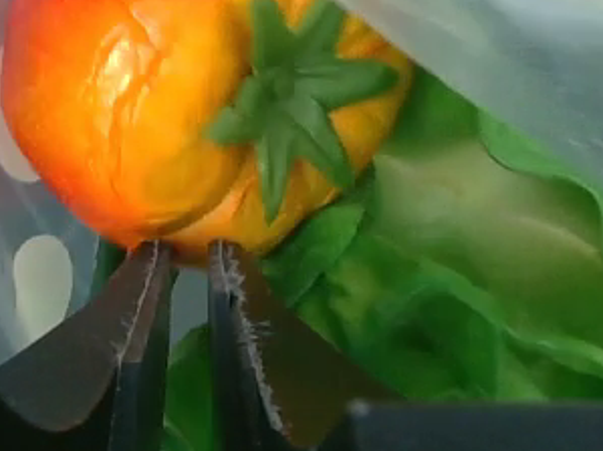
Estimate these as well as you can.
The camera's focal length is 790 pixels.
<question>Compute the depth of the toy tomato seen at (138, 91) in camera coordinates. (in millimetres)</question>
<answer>127 mm</answer>
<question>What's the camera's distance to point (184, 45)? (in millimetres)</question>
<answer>129 mm</answer>
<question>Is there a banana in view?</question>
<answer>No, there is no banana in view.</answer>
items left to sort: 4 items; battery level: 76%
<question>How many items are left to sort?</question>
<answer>There are 4 items left to sort.</answer>
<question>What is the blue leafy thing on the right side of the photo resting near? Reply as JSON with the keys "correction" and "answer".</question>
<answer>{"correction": "The leafy thing on the right is green, not blue.", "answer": "It is near a round orange-red item with a star-shaped top."}</answer>
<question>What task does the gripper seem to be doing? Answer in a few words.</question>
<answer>Picking up or placing toy produce</answer>
